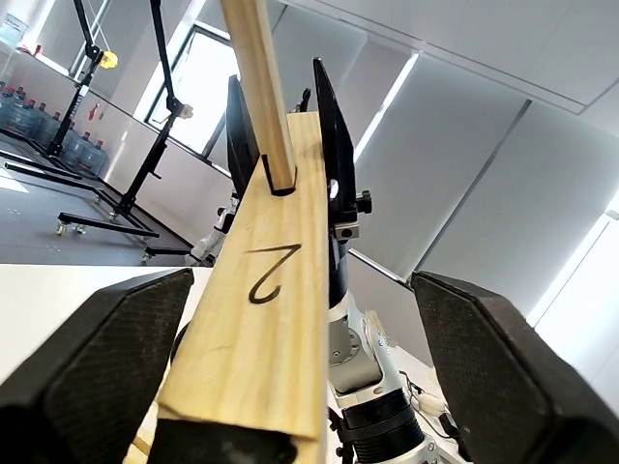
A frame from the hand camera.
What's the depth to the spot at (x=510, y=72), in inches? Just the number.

80.2

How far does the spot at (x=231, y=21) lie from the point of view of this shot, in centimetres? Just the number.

8.7

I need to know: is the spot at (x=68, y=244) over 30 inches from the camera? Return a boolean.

True

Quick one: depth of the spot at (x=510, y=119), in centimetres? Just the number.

228.4

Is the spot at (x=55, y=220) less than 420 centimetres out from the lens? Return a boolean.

True

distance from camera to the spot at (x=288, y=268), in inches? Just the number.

3.6

